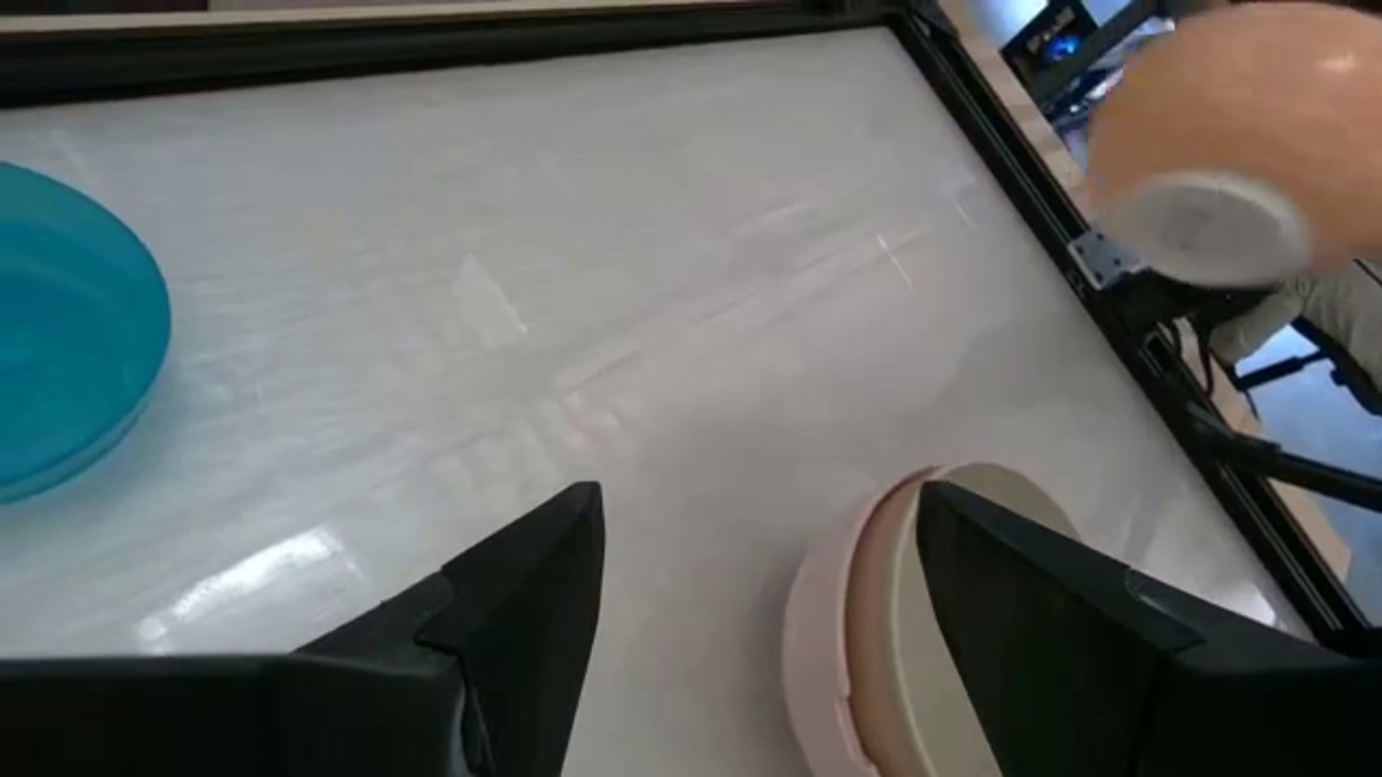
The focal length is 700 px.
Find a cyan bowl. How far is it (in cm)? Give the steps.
Position in the image: (63, 324)
Endpoints: (85, 195), (85, 467)
Size in pixels = 467 - 195 = 272 px
Actual size ~ 9.7 cm
Depth = focal length * actual size / size in pixels = 700 * 9.7 / 272 = 25.0 cm
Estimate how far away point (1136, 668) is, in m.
0.06
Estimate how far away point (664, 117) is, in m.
0.50
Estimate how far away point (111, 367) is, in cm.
25.0
